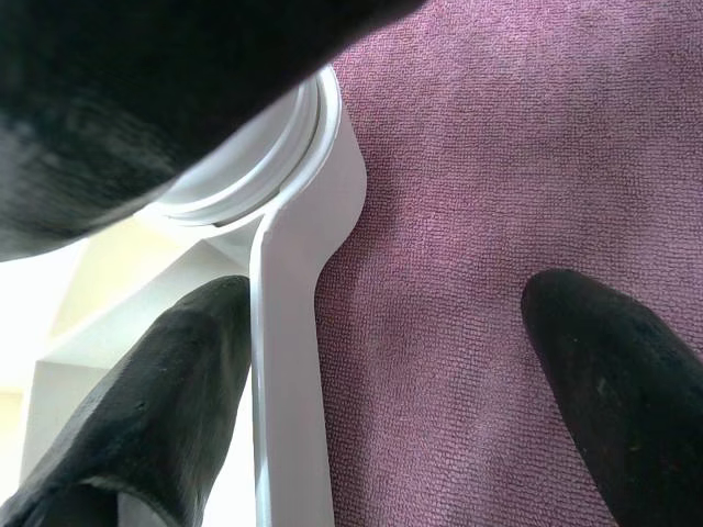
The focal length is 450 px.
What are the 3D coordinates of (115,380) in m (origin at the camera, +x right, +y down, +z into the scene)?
(-0.033, 0.016, 0.062)

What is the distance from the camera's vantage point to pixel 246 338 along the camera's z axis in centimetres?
8.7

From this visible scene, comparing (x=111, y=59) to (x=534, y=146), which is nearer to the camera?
(x=111, y=59)

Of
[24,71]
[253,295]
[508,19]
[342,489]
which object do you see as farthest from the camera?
[508,19]

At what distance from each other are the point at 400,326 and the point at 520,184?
5.1cm

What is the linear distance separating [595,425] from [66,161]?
8.8 cm

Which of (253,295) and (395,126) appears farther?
(395,126)

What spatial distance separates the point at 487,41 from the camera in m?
0.146

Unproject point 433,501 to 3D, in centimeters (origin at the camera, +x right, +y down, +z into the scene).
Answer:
(1.8, 5.6, 10.4)

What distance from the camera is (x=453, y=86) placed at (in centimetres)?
14.4

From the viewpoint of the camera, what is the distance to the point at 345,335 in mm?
126

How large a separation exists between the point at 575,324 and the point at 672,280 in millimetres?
43

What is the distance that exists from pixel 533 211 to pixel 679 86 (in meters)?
0.051

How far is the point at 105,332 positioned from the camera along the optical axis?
0.108 meters

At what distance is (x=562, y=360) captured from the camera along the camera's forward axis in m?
0.082

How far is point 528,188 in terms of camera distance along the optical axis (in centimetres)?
12.3

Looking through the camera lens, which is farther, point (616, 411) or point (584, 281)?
point (584, 281)

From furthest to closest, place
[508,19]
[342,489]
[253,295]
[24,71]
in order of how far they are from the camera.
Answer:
1. [508,19]
2. [342,489]
3. [253,295]
4. [24,71]

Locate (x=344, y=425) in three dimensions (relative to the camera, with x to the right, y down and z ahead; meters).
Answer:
(-0.003, 0.043, 0.117)

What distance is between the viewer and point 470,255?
0.398 feet

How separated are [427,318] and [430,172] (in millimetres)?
45

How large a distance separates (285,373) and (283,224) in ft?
0.100

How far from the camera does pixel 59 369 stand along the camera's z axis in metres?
0.113
